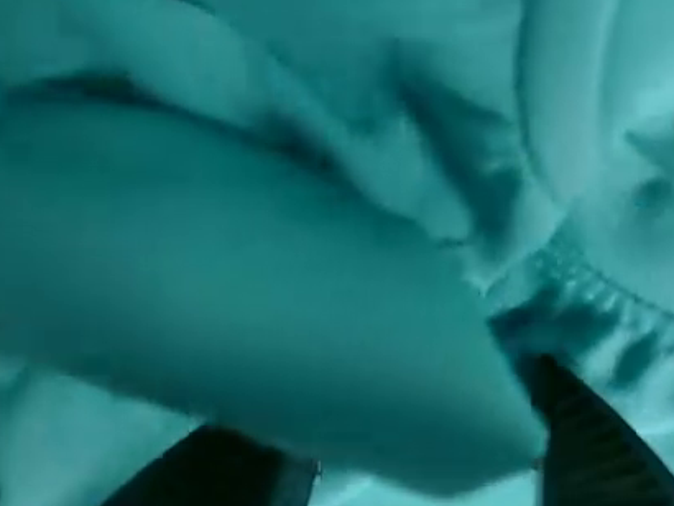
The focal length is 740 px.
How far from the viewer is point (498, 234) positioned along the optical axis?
10.6 cm

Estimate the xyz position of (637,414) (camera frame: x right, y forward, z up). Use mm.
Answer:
(50, 120, -27)

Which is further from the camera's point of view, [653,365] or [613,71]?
[653,365]

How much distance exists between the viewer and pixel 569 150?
97 millimetres

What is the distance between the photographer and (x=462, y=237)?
0.357 ft

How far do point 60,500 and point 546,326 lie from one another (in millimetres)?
102

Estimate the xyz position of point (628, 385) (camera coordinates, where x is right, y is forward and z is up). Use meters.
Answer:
(0.048, 0.118, -0.022)

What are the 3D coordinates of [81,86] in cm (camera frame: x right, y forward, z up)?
(-3.5, 10.7, 2.3)

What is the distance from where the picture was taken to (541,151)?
0.097 m

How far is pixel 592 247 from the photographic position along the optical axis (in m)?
0.112

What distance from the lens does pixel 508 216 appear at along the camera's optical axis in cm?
10.3

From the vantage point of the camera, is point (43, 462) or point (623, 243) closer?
point (623, 243)

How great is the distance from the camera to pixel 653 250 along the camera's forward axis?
108 millimetres

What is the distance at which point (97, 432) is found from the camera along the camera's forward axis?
14.9 cm

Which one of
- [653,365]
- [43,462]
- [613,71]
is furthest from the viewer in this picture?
[43,462]

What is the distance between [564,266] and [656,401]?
27 mm

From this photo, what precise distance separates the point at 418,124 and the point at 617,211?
3.4 cm

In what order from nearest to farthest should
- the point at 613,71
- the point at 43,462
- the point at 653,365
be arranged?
1. the point at 613,71
2. the point at 653,365
3. the point at 43,462

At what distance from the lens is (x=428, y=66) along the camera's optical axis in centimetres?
9.6

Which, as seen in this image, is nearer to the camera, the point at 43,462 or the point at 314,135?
the point at 314,135

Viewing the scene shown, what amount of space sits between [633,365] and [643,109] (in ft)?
0.144
